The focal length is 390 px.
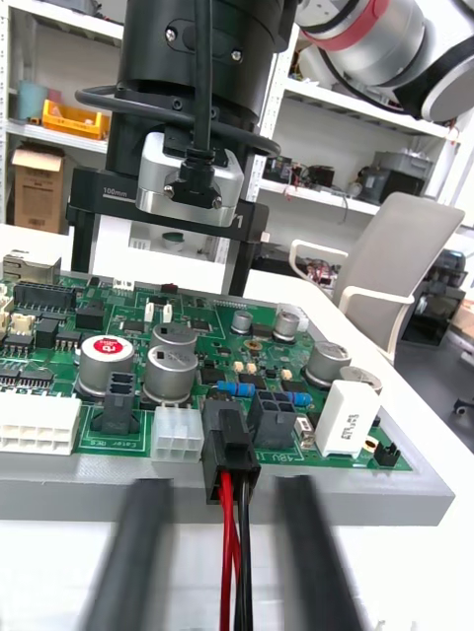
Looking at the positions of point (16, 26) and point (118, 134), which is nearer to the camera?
point (118, 134)

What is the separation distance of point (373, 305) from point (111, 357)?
117.7cm

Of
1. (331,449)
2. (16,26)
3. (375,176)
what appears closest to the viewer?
(331,449)

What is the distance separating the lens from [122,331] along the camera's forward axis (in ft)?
0.588

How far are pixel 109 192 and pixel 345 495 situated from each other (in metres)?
0.182

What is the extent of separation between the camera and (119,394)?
112 mm

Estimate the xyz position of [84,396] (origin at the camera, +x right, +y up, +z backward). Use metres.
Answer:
(-0.049, -0.027, -0.128)

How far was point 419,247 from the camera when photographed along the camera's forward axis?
1.211 metres

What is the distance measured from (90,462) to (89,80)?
270.7 cm

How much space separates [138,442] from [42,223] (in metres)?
2.483

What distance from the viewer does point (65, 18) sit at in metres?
1.918

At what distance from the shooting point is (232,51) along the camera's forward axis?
0.202 metres

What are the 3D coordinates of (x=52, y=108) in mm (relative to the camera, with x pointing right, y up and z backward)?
(-1005, 1144, -2132)

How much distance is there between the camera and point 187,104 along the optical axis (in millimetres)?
203

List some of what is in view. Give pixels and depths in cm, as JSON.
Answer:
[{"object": "green circuit board", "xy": [59, 325], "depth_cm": 16.7}]

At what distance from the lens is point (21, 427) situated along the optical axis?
0.328ft

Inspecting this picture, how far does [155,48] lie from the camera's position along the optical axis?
7.75 inches

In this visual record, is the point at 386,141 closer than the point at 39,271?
No
